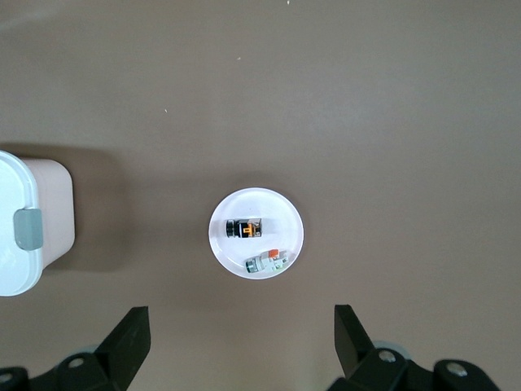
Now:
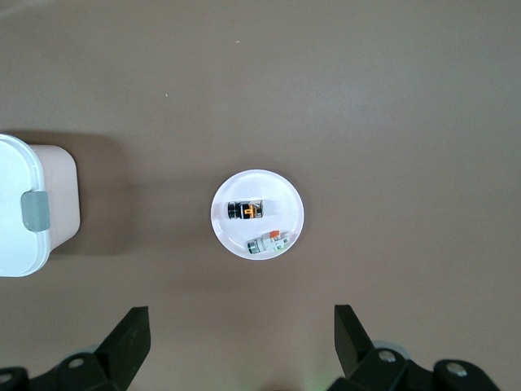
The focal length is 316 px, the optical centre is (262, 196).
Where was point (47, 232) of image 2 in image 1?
[40, 250]
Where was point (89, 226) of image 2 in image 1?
[84, 241]
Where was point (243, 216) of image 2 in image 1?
[242, 235]
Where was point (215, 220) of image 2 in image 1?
[213, 238]
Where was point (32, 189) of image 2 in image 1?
[26, 206]
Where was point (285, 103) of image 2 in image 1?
[286, 121]
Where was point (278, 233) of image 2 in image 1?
[277, 252]
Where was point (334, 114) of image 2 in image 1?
[336, 132]
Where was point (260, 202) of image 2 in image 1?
[259, 221]
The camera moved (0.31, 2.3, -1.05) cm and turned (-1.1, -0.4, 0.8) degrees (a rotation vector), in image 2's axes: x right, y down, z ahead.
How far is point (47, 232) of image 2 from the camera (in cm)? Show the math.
In image 1: (40, 250)
Lens distortion: small
Without the rotation = (40, 250) rotated by (1.1, 0.4, -0.8) degrees = (45, 247)
Parallax in y = 247 - 232 = 15 px
Pixels from centre = 247 - 196 = 51 px
Depth = (focal length * move down - pixels from centre * move ahead) / parallax = (316 * 2.3 - 51 * (-1.05)) / 15 = (726.8 - (-53.55)) / 15 = 780.35 / 15 = 52.0 cm
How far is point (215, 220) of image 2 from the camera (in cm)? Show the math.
In image 1: (213, 238)
Lens distortion: small
Without the rotation = (213, 238) rotated by (1.1, 0.4, -0.8) degrees = (216, 232)
Parallax in y = 232 - 220 = 12 px
Pixels from centre = 232 - 196 = 36 px
Depth = (focal length * move down - pixels from centre * move ahead) / parallax = (316 * 2.3 - 36 * (-1.05)) / 12 = (726.8 - (-37.8)) / 12 = 764.6 / 12 = 63.7 cm
